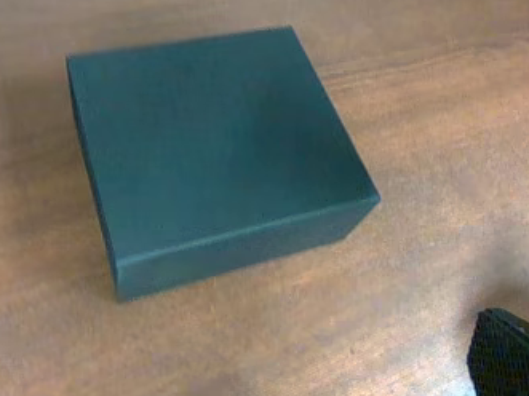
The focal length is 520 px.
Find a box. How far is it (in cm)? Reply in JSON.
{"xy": [230, 179], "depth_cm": 37.9}
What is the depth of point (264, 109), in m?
0.419
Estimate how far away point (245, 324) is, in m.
0.411
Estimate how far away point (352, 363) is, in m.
0.411
